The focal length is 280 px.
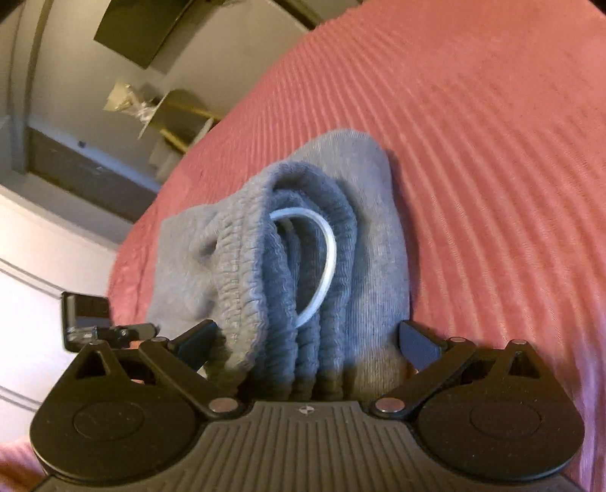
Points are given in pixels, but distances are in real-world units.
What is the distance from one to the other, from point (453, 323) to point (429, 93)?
16.3 centimetres

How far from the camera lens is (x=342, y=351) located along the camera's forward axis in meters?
0.115

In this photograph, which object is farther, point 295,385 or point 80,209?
point 80,209

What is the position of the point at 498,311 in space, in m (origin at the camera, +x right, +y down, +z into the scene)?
(0.084, 0.023, 0.101)

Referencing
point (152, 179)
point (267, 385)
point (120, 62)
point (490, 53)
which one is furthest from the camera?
point (152, 179)

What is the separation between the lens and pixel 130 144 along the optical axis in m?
2.037

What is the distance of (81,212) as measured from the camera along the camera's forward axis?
2.486 m

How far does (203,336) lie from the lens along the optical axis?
10.6 centimetres

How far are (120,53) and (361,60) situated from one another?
201.5cm

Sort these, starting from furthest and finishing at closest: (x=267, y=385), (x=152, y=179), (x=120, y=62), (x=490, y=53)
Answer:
(x=152, y=179), (x=120, y=62), (x=490, y=53), (x=267, y=385)

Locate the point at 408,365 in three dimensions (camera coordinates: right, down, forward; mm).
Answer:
(46, 48, 114)

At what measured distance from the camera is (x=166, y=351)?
80 mm

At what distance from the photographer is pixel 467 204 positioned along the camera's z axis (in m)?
0.128

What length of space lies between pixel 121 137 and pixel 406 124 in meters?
2.669

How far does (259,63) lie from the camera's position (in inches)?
59.27

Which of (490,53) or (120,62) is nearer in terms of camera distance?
(490,53)

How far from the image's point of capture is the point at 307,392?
0.362 feet

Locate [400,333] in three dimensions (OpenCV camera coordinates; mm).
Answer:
(41, 33, 115)

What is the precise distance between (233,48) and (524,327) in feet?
6.567

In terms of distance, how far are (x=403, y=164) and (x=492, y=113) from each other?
2.81 inches

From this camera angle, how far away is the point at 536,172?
0.332ft

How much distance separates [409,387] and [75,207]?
3.662 meters

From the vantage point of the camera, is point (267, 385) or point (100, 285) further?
point (100, 285)
